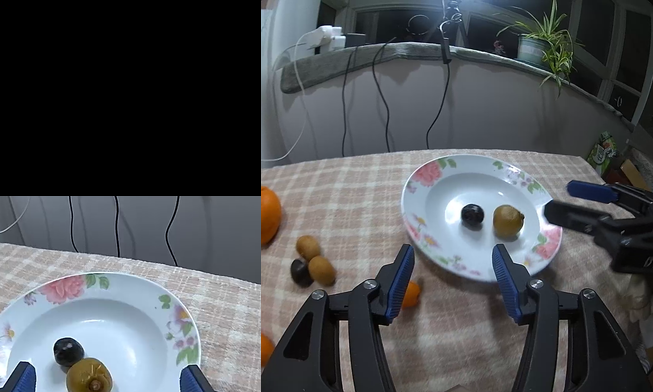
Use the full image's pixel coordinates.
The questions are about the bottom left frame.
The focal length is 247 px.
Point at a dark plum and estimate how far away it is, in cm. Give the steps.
Location: (69, 352)
Edges: (55, 360), (78, 342)
Span in pixels = √((78 - 55)² + (360 - 342)²) = 29 px
True span ≈ 2.4 cm
Distance from the camera = focal length × true span / span in pixels = 247 × 2.4 / 29 = 20.4 cm
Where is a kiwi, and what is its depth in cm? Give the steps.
Location: (88, 380)
Edges: (68, 391), (108, 371)
Span in pixels = √((108 - 68)² + (391 - 371)²) = 45 px
True span ≈ 3.1 cm
Distance from the camera = focal length × true span / span in pixels = 247 × 3.1 / 45 = 17.0 cm
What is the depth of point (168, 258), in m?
0.49
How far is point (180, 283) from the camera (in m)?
0.27
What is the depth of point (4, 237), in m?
0.61
